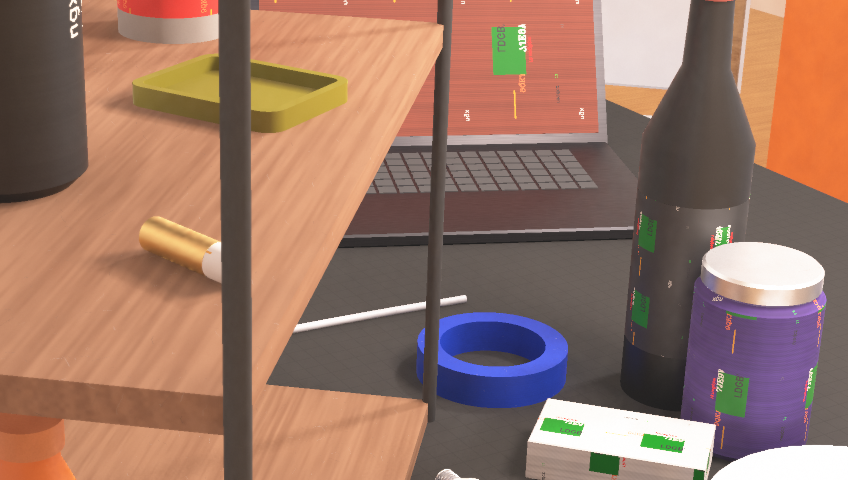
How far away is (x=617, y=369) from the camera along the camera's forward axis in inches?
46.46

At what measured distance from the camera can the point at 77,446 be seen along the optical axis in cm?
101.8

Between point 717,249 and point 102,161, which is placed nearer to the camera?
point 102,161

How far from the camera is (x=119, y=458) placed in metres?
1.006

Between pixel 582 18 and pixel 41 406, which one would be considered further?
pixel 582 18

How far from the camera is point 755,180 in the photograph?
5.192ft

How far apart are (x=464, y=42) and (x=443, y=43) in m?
0.630

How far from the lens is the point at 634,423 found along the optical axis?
1.045 m

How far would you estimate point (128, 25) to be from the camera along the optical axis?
934 millimetres

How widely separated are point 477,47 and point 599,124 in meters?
0.147

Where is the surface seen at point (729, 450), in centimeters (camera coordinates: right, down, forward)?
(19.8, 13.7, 105.0)

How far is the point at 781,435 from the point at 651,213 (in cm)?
16.9

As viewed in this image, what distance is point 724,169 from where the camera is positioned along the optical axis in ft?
3.472

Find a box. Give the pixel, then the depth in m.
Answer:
(616,445), 1.016 m

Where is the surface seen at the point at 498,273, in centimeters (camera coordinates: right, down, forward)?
(6.2, 2.8, 134.1)

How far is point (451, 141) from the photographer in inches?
63.56

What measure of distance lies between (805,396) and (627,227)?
0.395 metres

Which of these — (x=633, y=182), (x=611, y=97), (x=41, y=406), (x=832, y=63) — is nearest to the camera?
(x=41, y=406)

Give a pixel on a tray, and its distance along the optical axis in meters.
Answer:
(271, 92), 0.835 meters
